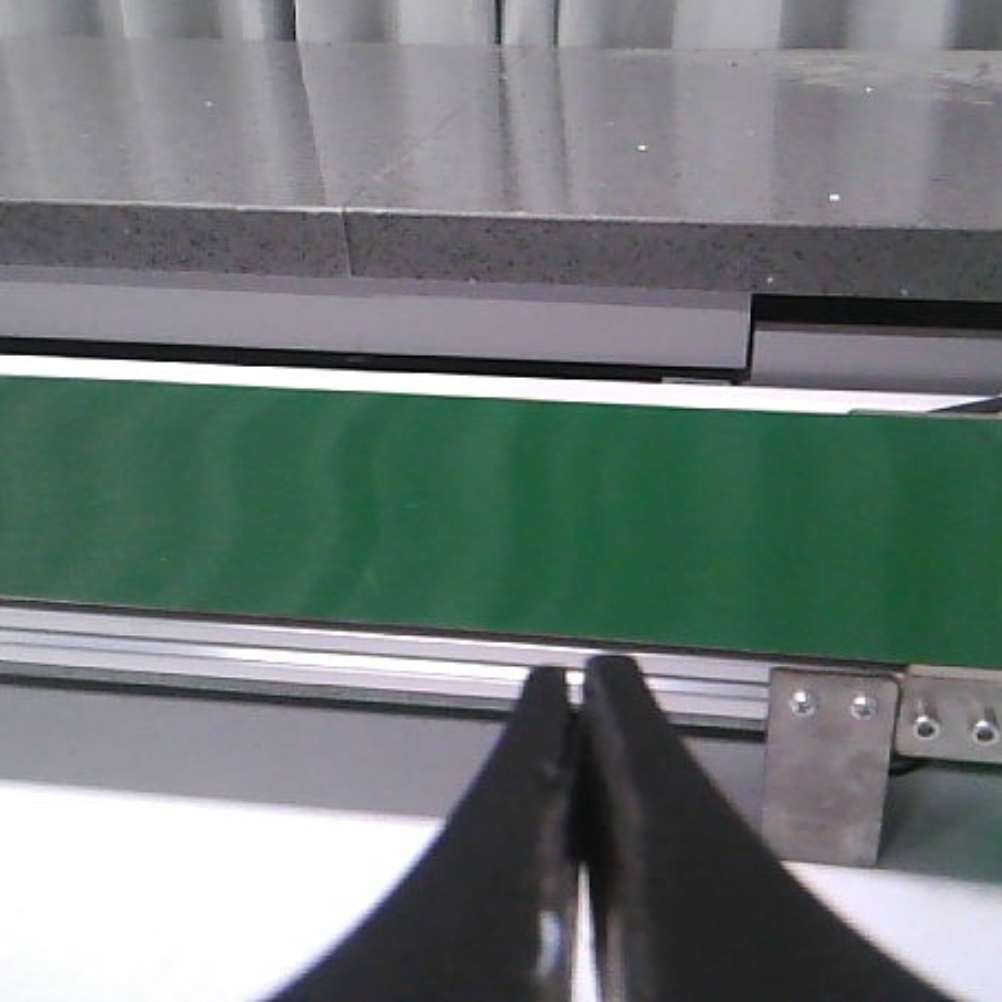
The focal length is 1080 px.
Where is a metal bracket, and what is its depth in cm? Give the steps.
Pixel: (830, 727)
Opposite edges: (767, 760), (888, 770)
Span in the image = sqrt((888 - 767)^2 + (770 - 760)^2) = 121 px
Real span ≈ 3.3 cm
Depth = focal length * real span / span in the image = 1080 * 3.3 / 121 = 29.5 cm
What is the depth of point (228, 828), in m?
0.336
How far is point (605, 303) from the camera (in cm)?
60.3
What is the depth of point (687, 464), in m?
0.389
